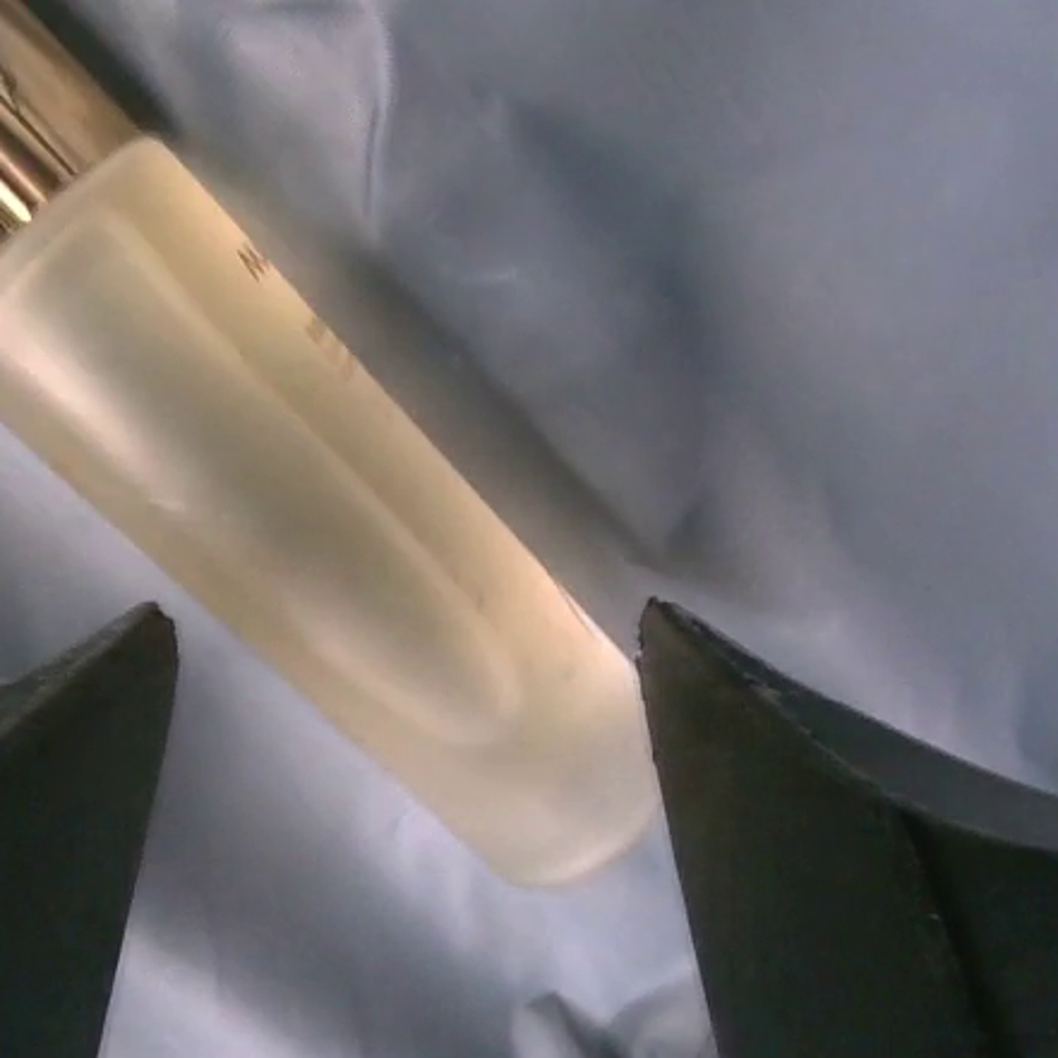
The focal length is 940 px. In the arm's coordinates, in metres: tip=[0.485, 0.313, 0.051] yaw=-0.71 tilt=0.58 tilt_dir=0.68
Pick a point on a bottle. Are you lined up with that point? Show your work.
Bottle: at (315, 538)
Going straight down, the gripper lands at: (408, 624)
Error right in the image ~ -0.014 m
Error up in the image ~ 0.021 m
Image right, in the arm's axes = (cos(yaw), sin(yaw)) = (cos(-0.71), sin(-0.71)) = (0.758, -0.652)
Image up, in the arm's axes = (-sin(yaw), cos(yaw)) = (0.652, 0.758)
Move = error right * image right + error up * image up = -0.014 * (0.758, -0.652) + 0.021 * (0.652, 0.758) = (0.003, 0.025) m
Target = tip + move = (0.485, 0.313) + (0.003, 0.025) = (0.488, 0.338) m
Length of the move = sqrt(0.003**2 + 0.025**2) = 0.025 m
Lined up (within 0.02 m)? 0.025 >= 0.02, so no
